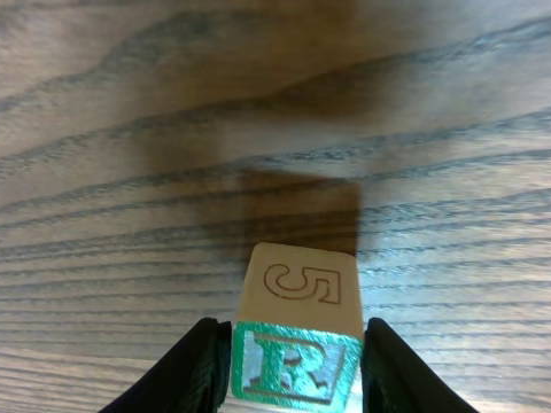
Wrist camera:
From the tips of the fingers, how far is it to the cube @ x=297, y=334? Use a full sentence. The separation between the fingertips and the cube @ x=297, y=334 measures 0.6 in.
